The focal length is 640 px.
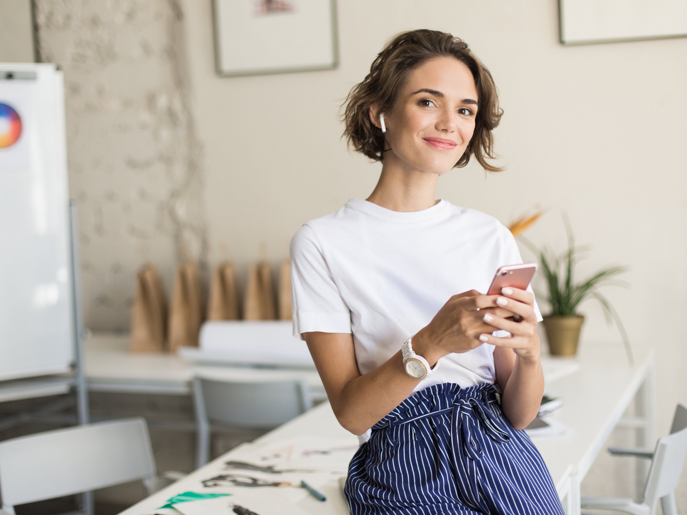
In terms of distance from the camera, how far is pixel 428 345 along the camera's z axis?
2.88 feet

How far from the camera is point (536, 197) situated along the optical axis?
2329 mm

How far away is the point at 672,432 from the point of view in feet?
5.01

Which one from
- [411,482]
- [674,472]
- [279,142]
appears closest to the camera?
[411,482]

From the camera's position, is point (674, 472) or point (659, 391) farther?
point (659, 391)

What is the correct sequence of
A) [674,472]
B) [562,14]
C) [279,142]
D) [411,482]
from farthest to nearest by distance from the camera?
[279,142] → [562,14] → [674,472] → [411,482]

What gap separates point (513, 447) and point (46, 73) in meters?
2.06

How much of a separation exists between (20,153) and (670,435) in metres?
2.14

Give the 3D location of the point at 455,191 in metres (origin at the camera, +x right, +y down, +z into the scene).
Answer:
(0.42, -0.25, 2.39)

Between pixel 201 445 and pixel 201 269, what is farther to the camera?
pixel 201 269

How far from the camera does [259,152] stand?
8.77 feet

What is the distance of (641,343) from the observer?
223cm

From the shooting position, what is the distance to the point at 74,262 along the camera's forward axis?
2312 mm

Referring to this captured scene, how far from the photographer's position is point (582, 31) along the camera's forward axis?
2189 mm

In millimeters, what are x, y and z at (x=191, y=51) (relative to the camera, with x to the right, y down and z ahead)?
(-640, -867, 2724)

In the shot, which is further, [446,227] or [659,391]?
[659,391]

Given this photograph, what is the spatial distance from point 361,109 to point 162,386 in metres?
1.48

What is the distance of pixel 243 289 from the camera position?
2.78 meters

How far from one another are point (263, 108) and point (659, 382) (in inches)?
71.5

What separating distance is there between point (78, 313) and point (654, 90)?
2147 mm

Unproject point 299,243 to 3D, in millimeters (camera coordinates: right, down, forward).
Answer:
(-69, -21, 1013)

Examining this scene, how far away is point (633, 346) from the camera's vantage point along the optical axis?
7.32 feet

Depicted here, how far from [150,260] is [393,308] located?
2143 millimetres
